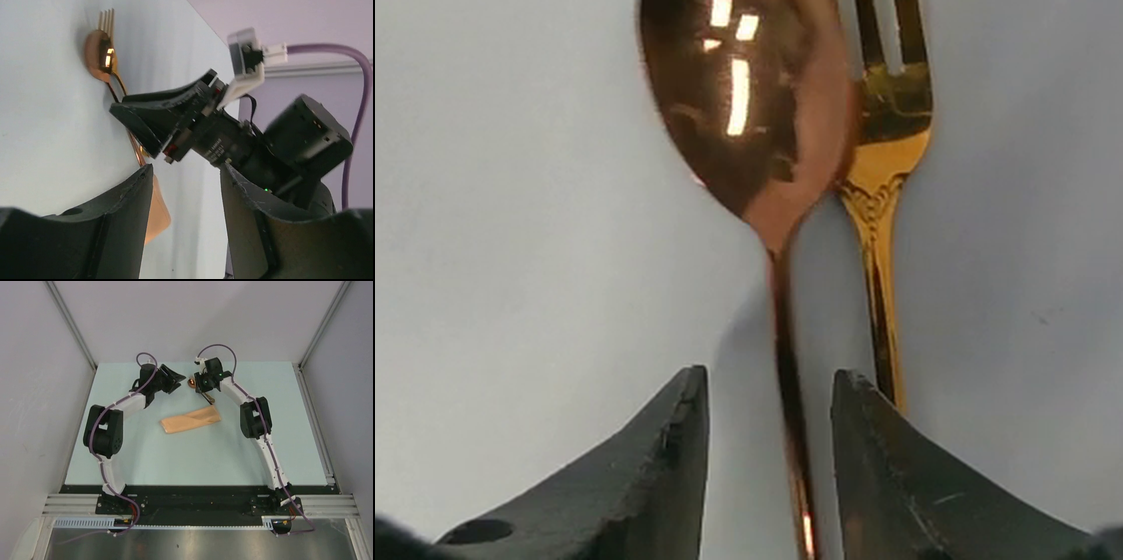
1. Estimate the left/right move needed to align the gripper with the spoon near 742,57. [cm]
left: 0.4
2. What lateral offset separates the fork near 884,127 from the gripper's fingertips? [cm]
right: 2.1
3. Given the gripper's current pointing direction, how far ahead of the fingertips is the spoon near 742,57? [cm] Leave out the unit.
3.6
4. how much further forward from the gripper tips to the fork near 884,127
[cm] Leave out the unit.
3.6
